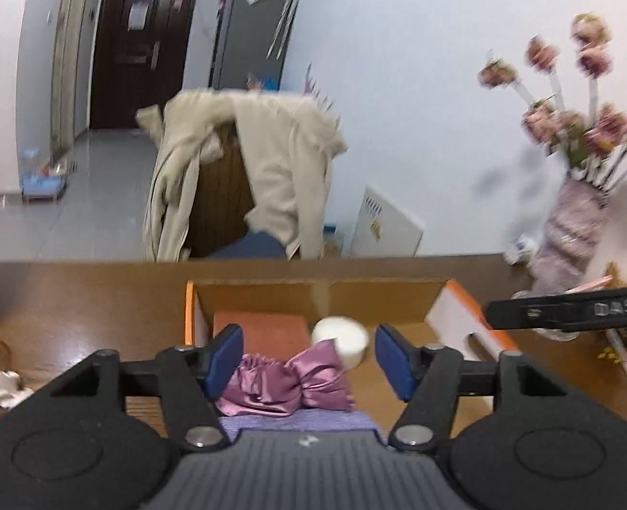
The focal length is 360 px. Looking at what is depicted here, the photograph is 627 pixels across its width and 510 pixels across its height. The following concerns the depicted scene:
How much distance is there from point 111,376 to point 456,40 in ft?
4.231

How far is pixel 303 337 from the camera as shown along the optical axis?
0.370m

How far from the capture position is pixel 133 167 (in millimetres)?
2896

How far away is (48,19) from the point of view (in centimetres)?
176.5

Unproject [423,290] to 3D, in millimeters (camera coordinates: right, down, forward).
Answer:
(144, 48, 455)

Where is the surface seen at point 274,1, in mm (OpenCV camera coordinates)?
(-305, -1980, 2295)

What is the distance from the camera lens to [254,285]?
379 millimetres

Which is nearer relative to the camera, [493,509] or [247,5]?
[493,509]

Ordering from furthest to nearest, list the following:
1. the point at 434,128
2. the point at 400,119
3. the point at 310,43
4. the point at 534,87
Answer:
the point at 310,43 → the point at 400,119 → the point at 434,128 → the point at 534,87

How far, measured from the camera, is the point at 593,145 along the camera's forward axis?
469 mm

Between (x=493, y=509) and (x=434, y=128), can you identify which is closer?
(x=493, y=509)

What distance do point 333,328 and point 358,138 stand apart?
1414 mm

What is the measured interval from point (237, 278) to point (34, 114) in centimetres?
277.8

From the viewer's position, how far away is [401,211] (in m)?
1.332

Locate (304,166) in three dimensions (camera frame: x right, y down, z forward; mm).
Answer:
(-27, -254, 1007)

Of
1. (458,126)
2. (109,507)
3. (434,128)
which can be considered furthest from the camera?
(434,128)

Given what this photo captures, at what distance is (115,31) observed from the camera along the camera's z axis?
3.178 metres

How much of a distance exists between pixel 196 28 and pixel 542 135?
429.8 centimetres

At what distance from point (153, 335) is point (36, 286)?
0.645 feet

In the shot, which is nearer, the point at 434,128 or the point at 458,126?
the point at 458,126

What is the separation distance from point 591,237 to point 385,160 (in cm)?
97.0

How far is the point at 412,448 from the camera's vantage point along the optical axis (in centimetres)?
5.7

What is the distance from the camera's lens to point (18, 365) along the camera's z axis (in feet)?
0.879
